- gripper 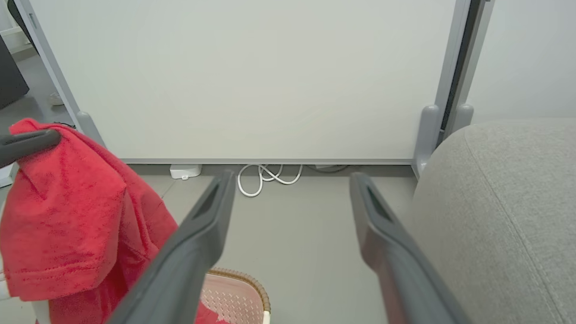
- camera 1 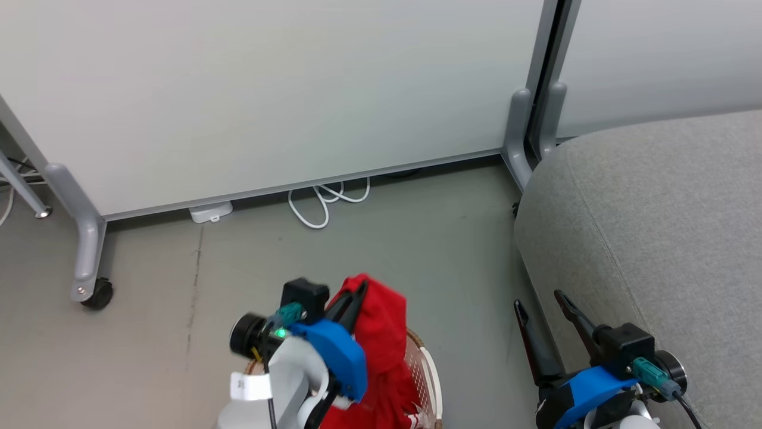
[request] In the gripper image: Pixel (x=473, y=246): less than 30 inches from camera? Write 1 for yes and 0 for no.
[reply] 1
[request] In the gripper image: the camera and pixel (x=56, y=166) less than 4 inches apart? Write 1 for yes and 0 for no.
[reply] 0
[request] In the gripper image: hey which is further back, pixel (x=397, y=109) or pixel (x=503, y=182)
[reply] pixel (x=397, y=109)
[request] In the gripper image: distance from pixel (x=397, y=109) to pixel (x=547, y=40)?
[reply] 13.2 inches
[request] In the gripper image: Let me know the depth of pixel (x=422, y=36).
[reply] 24.2 inches
